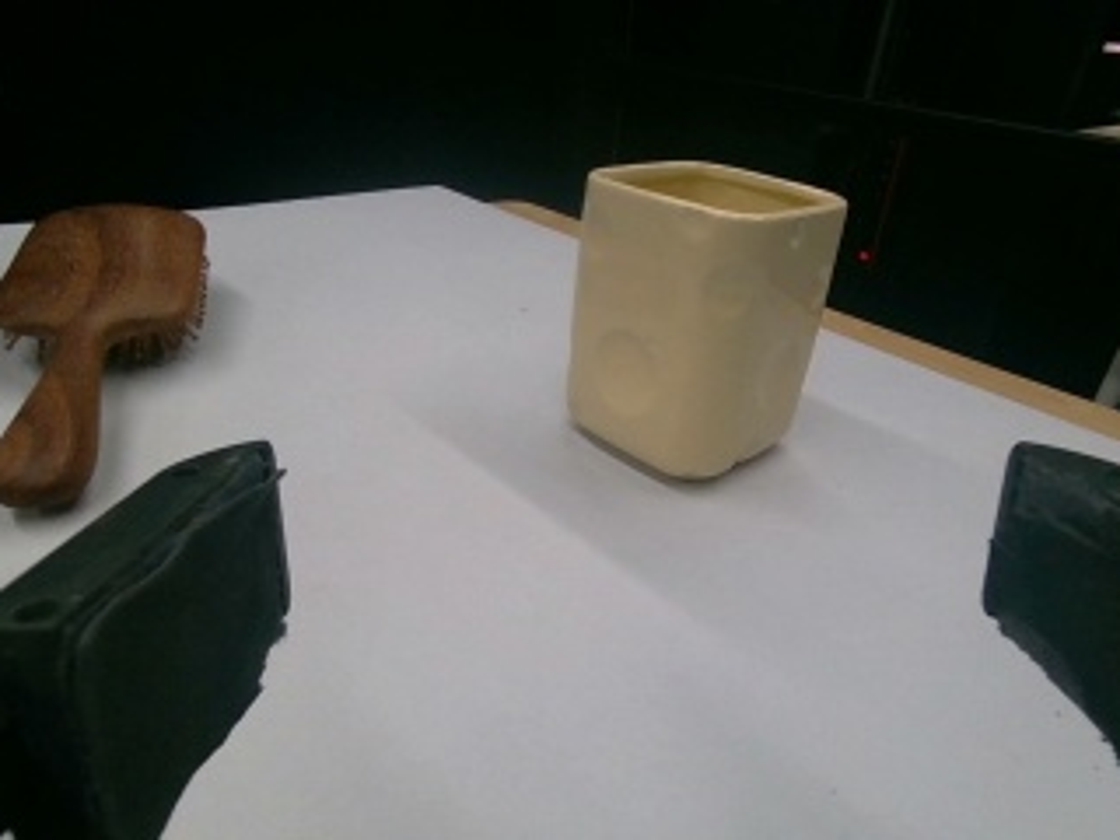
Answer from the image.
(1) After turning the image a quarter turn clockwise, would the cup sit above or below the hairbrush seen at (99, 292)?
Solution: below
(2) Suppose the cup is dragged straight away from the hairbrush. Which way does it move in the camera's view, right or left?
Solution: right
